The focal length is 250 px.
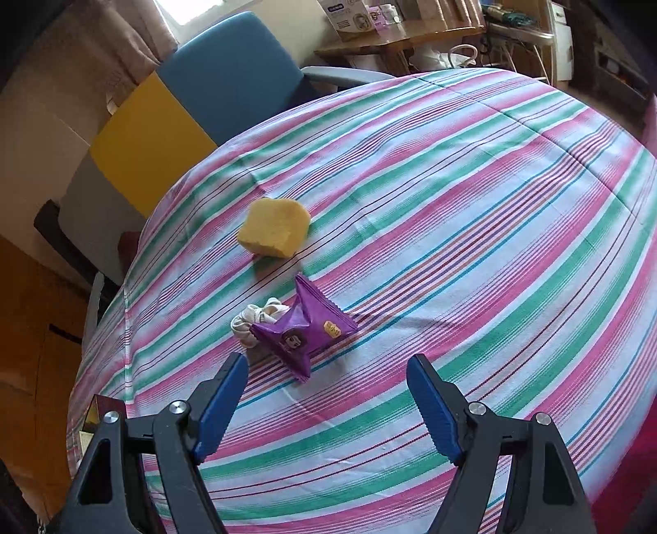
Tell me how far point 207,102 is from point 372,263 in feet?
2.612

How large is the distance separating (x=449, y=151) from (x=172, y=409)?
30.4cm

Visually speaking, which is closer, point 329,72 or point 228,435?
point 228,435

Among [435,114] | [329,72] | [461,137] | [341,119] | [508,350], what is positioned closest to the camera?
[508,350]

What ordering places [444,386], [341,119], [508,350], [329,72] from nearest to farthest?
[444,386]
[508,350]
[341,119]
[329,72]

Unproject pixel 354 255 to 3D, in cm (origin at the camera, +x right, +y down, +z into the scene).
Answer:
(2.4, -2.7, 21.6)

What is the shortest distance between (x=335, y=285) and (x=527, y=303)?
154mm

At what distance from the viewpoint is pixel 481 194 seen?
0.610 ft

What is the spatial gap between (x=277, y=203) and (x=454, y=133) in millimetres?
222

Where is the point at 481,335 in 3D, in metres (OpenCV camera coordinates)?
(0.103, 0.032, 0.143)

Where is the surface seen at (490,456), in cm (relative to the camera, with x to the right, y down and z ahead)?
(4.6, 4.7, 4.7)

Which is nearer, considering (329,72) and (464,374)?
(464,374)

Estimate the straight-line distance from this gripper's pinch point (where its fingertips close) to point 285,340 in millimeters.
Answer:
47

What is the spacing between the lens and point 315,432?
0.162 meters

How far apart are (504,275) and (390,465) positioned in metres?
0.154

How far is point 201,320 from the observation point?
0.266 m

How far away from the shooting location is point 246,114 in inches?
25.41

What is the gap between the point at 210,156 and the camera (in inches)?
13.43

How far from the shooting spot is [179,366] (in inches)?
9.85

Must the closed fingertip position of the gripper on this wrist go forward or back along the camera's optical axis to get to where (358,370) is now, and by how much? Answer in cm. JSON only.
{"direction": "forward", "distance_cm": 4.2}

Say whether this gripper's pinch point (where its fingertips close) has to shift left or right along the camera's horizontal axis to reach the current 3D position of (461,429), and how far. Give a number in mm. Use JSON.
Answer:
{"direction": "right", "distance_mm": 42}

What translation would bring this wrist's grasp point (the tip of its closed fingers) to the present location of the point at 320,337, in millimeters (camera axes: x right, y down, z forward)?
(-5, -3, 38)

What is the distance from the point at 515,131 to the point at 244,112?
2.492 ft

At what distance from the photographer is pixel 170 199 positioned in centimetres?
37.1

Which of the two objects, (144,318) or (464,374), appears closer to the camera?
(464,374)

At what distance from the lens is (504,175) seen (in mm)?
182

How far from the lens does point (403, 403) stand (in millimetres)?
148
